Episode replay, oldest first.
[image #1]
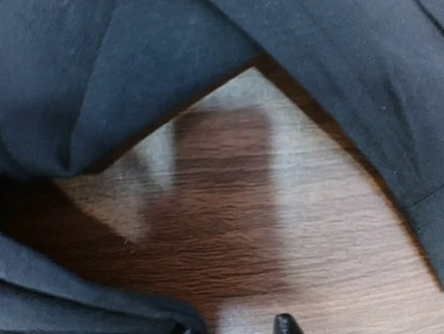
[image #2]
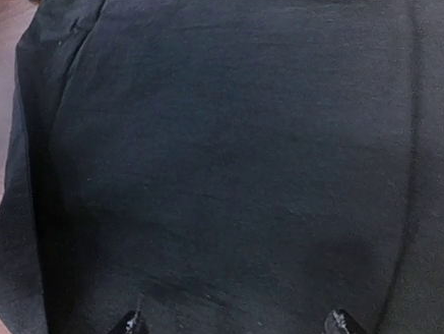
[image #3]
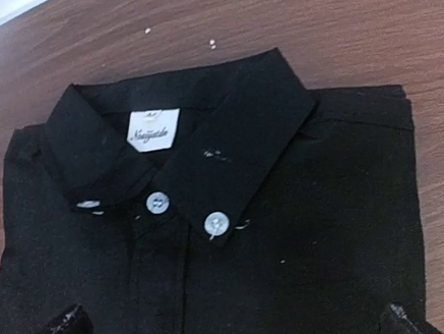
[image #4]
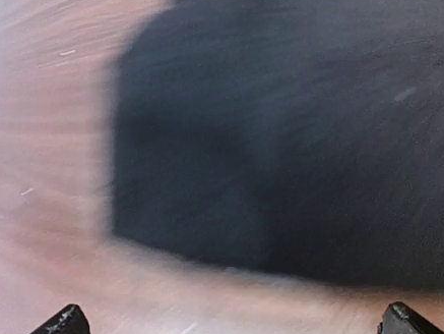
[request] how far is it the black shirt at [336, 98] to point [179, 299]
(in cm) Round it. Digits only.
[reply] 12
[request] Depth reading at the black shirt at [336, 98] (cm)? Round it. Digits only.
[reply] 13
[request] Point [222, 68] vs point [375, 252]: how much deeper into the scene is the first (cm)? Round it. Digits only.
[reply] 3
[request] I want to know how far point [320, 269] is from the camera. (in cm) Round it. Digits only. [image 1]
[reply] 12
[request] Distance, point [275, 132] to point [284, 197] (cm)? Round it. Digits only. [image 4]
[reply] 3
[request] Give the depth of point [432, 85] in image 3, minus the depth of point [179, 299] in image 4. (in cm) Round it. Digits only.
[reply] 4
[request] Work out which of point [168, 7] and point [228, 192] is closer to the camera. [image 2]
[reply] point [228, 192]
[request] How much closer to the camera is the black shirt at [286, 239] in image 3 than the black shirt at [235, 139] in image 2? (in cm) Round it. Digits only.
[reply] 4
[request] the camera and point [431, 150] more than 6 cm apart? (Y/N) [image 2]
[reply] Y
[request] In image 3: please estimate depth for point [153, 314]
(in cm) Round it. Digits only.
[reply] 16
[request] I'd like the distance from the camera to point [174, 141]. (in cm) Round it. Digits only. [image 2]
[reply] 22
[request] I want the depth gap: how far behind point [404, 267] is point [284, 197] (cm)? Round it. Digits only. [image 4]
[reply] 2
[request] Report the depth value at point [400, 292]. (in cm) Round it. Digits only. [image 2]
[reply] 15
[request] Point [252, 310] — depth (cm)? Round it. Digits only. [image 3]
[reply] 15
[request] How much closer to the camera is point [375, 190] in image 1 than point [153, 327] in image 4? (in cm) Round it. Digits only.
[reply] 4
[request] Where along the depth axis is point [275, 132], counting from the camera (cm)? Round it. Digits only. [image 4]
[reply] 14
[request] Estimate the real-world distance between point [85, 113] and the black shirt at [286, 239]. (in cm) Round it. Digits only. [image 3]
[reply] 14
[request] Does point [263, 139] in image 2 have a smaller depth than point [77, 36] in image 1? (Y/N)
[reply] N
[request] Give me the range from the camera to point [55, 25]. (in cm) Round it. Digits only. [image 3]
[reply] 29
